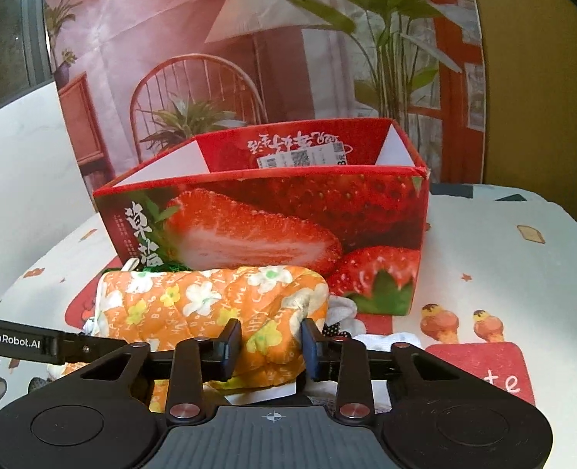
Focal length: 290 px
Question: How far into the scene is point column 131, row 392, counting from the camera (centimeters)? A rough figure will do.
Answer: I'd say 6 cm.

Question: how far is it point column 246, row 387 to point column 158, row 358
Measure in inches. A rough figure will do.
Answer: Close to 3 in.

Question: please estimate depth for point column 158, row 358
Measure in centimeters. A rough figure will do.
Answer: Estimated at 8 cm.

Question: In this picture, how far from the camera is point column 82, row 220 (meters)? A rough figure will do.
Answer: Point column 82, row 220 sits about 1.04 m away.

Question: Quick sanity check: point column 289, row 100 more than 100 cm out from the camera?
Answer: no

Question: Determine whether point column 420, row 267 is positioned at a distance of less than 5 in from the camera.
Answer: no

